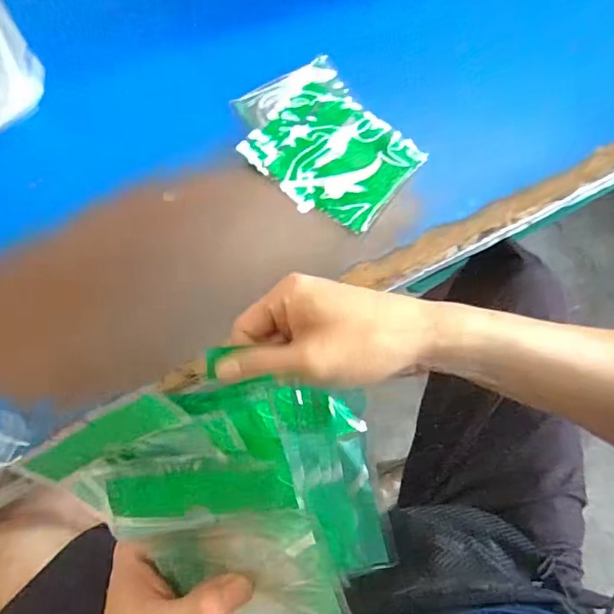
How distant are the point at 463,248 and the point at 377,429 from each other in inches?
28.48

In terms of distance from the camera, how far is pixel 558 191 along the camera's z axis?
1.485 feet

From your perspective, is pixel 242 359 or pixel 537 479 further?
pixel 537 479

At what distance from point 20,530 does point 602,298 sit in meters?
1.43

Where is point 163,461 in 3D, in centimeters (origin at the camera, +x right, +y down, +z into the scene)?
(-7.3, 7.9, 24.8)

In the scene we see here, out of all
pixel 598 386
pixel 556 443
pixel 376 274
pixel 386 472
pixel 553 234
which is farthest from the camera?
pixel 553 234

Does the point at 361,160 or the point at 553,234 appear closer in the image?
the point at 361,160

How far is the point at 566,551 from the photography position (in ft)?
1.57

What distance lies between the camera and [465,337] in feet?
0.91

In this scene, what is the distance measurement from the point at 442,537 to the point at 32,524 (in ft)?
1.19

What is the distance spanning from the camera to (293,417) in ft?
0.85

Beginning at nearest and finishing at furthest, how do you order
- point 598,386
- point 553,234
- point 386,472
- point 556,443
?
1. point 598,386
2. point 556,443
3. point 386,472
4. point 553,234

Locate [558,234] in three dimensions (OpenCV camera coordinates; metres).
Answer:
(0.660, -0.192, 1.272)

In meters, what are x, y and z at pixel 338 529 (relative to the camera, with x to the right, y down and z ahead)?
(0.018, 0.131, 0.283)

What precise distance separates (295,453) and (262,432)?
23mm

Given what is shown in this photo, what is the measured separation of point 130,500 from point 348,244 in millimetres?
263

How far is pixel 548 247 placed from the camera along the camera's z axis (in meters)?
1.28

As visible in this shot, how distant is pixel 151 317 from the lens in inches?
16.53

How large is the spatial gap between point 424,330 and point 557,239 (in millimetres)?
1183

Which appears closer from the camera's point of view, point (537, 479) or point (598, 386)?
point (598, 386)

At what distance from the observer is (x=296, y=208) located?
43.0cm

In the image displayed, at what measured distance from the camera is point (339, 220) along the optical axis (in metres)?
0.42

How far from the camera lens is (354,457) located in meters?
0.29
